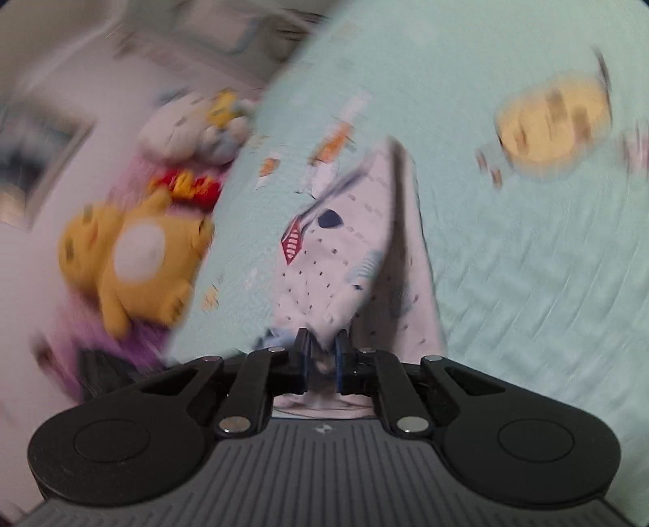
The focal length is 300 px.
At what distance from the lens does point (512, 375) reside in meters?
0.13

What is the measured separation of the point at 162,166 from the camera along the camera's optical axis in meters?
1.32

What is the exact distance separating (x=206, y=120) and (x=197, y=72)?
111.1 centimetres

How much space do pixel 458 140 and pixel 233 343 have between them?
38.8 centimetres

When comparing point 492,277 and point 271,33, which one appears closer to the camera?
point 492,277

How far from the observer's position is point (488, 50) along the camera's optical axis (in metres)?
0.22

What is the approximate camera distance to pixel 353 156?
36.0 centimetres

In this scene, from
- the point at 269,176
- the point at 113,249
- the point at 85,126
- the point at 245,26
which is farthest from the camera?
the point at 245,26

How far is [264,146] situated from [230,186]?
235mm

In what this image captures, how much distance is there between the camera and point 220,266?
2.159ft

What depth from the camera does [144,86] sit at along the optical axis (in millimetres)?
1530

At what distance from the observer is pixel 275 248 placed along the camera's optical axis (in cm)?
43.6

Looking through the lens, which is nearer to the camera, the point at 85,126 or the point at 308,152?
the point at 308,152

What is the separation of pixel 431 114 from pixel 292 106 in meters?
0.62

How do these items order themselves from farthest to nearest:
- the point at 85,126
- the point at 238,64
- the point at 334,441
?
the point at 238,64, the point at 85,126, the point at 334,441

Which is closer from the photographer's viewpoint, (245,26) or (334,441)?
(334,441)

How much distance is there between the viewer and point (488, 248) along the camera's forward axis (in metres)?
0.17

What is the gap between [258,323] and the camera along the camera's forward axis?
0.38m

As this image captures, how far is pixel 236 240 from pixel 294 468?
62.0cm

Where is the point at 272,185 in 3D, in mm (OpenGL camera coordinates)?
(-106, 157, -581)

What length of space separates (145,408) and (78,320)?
1.25m

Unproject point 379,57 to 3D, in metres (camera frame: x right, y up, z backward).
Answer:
(0.094, 0.367, -0.440)

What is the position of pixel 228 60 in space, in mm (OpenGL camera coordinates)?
(-845, 1776, -2094)
